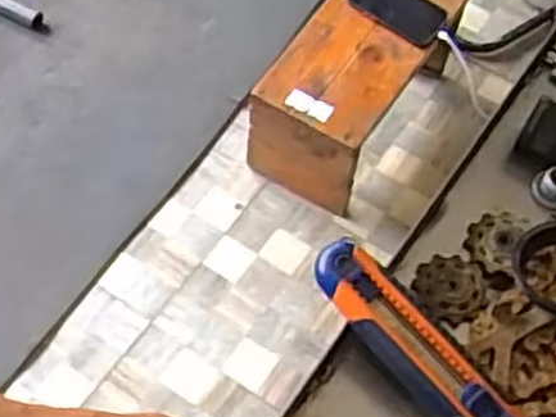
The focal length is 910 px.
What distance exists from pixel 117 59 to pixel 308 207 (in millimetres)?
508

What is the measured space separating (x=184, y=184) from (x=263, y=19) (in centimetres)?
44.5

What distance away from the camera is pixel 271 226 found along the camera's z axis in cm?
159.4

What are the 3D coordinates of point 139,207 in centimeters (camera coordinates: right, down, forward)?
(-25.2, -0.2, 164.5)

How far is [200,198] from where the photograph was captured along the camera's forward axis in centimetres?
160.5

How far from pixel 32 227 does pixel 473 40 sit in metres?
0.963

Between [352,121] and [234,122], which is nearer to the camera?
[352,121]

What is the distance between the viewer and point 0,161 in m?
1.626

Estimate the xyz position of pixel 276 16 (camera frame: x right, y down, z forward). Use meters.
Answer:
(-0.003, -0.399, 1.873)

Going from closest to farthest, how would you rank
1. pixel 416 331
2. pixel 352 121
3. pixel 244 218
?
pixel 416 331 < pixel 352 121 < pixel 244 218

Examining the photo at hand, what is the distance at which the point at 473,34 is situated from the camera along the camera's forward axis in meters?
1.876

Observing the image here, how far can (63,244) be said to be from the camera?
159.3 centimetres

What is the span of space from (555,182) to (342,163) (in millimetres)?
938

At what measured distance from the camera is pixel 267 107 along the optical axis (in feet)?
4.866

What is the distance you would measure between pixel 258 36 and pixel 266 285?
1.886 feet

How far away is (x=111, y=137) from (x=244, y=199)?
0.964 feet

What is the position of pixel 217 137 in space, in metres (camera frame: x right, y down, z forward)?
(-0.114, -0.134, 1.716)

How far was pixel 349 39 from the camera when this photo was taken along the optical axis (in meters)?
1.522

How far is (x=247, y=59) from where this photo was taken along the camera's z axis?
1803mm

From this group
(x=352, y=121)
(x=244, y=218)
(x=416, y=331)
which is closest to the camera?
(x=416, y=331)

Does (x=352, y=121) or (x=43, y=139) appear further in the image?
(x=43, y=139)

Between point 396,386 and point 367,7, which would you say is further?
point 367,7

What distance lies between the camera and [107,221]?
1.623m
